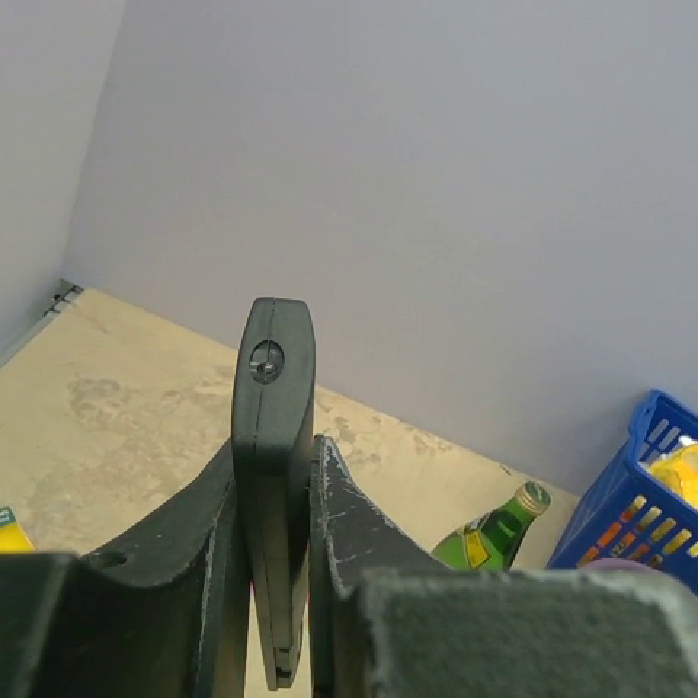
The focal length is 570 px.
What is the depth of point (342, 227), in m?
0.706
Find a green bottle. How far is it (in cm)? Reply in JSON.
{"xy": [487, 544], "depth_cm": 50.7}
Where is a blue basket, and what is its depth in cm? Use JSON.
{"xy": [627, 516], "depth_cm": 59.2}
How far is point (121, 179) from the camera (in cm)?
70.2
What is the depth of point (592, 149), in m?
0.631
